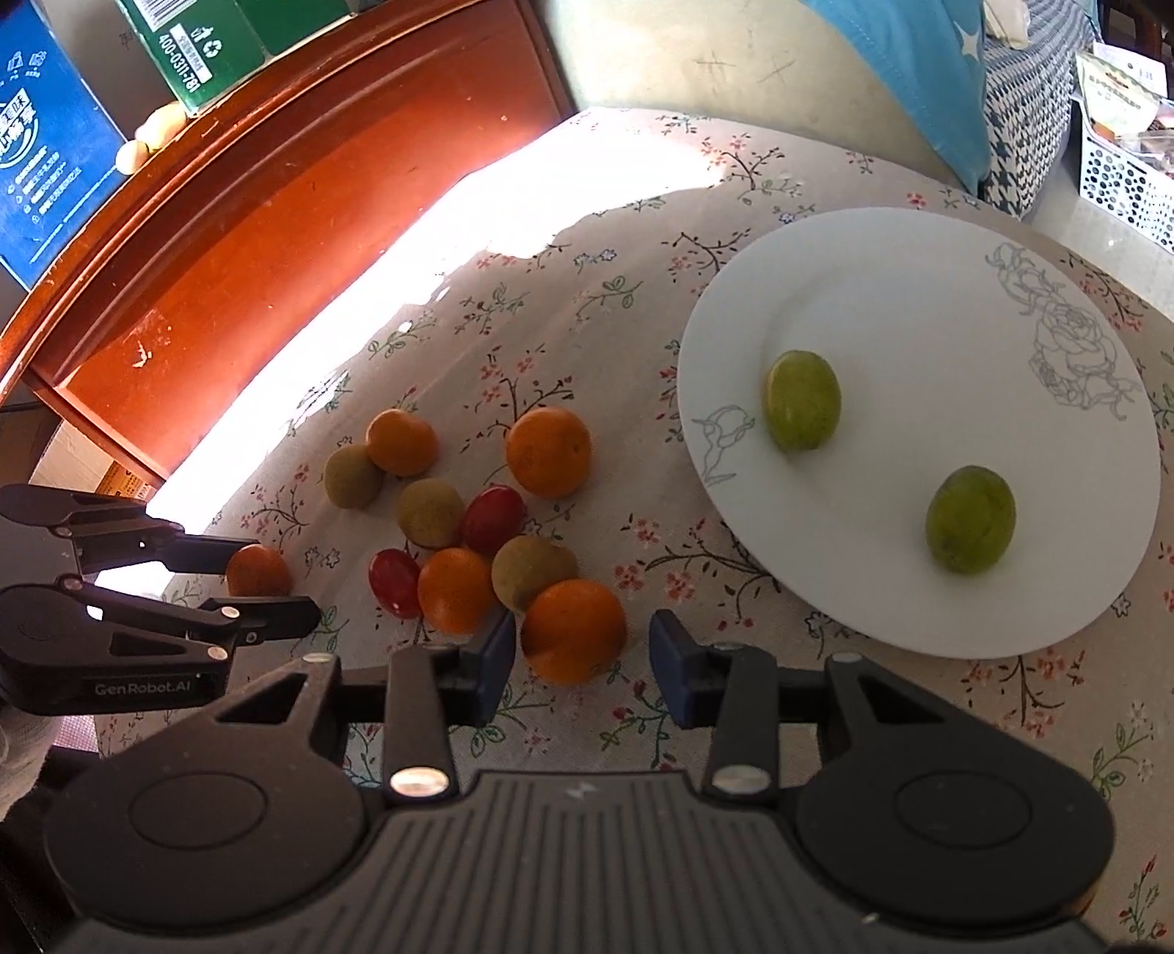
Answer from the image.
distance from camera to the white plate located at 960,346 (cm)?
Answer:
Approx. 17.8 centimeters.
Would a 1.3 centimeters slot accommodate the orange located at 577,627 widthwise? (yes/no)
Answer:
No.
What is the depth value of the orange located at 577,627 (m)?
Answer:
Approx. 0.155 meters.
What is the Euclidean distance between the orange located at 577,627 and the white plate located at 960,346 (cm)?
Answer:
Approx. 18.7 centimeters.
